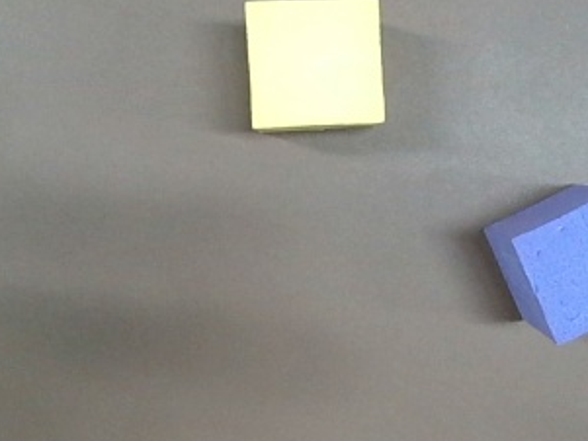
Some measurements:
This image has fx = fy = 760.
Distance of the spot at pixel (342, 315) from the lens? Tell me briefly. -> Looks like 16.8 inches.
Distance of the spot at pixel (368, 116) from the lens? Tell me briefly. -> Looks like 14.1 inches.
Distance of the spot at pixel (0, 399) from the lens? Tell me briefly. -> Looks like 17.1 inches.
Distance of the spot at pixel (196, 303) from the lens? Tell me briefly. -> Looks like 16.8 inches.
